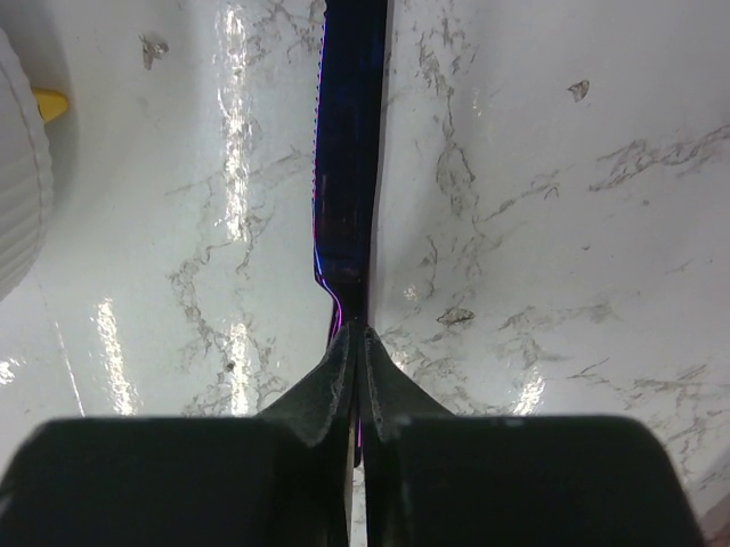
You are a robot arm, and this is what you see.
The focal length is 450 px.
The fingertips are 1.8 cm off the table.
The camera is 13.3 cm above the table.
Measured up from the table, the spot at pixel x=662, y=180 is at 0.0 cm.
